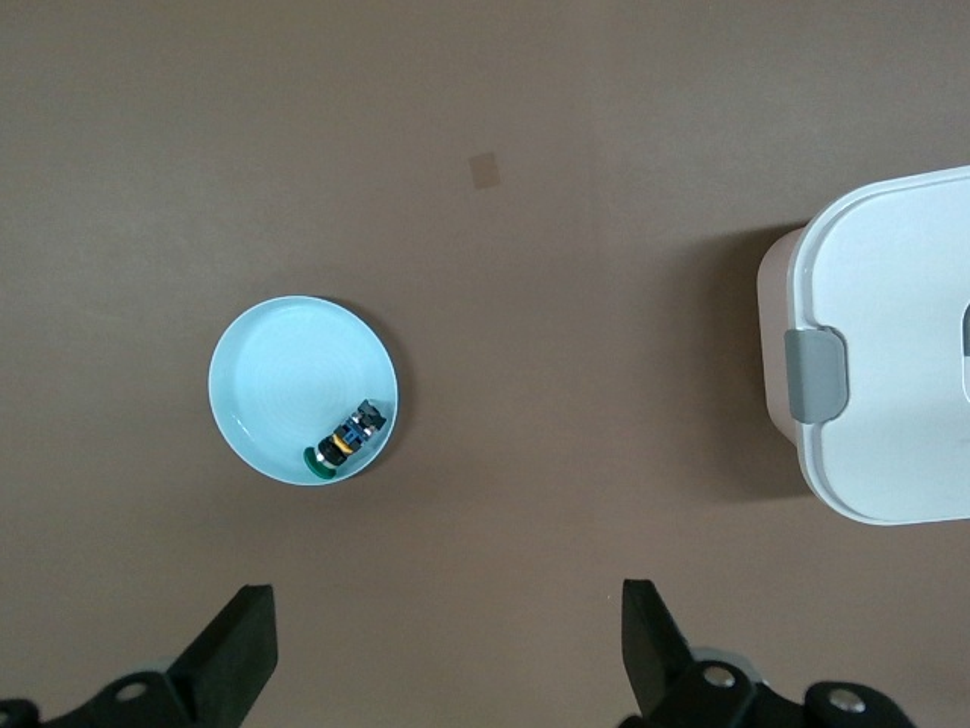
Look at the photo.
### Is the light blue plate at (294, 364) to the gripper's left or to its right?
left

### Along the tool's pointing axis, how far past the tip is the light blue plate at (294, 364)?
approx. 41.1 centimetres

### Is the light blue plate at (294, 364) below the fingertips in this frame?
no

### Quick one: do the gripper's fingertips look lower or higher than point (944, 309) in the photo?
lower

